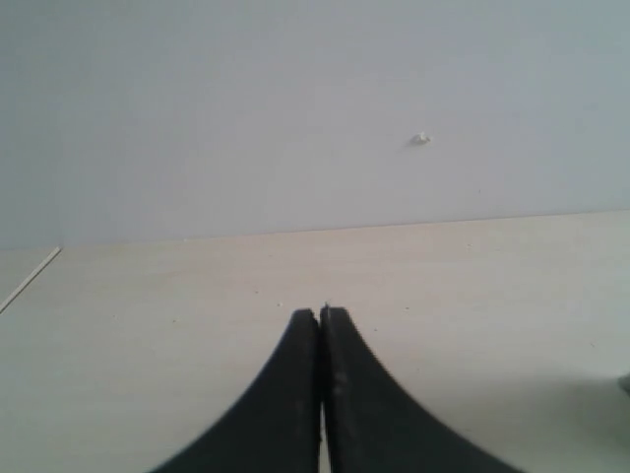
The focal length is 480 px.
- Say whether the spot at column 47, row 359 is located less than 100 cm from the camera that shot this.
- Yes.
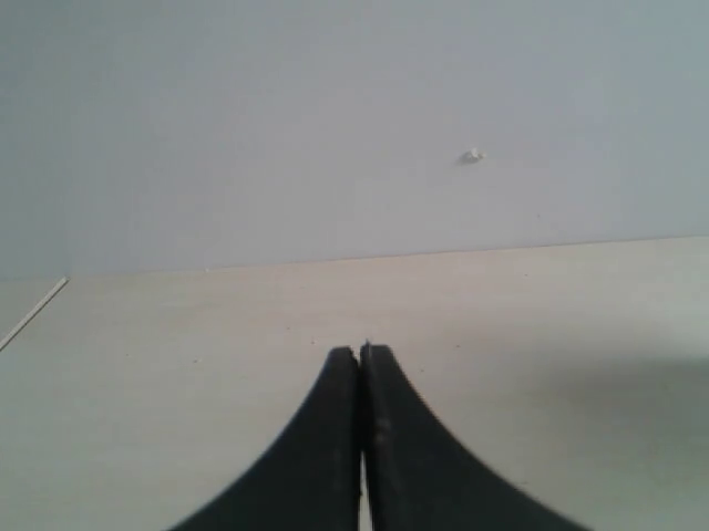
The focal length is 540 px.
- Say whether the spot at column 696, row 302 is located less than 40 cm from the camera that shot this.
- No.
